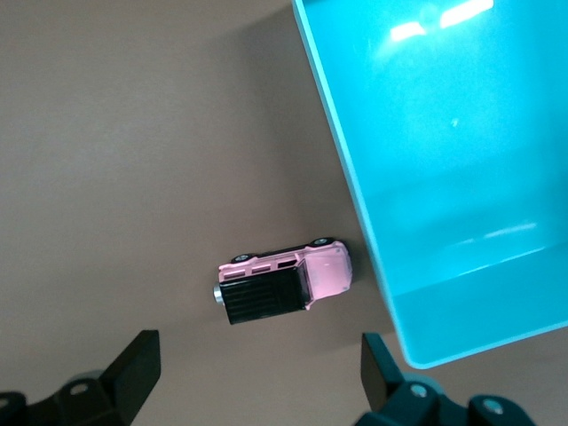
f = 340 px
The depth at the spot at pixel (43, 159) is 32.7 cm.
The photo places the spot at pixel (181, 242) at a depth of 34.5 cm.
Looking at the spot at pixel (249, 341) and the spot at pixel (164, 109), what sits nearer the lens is the spot at pixel (164, 109).
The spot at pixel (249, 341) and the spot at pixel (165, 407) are 12.9 cm apart.
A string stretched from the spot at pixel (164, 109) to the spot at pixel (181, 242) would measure 12.9 cm.
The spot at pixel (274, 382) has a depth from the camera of 37.8 cm.
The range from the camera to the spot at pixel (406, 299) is 34.6 cm.
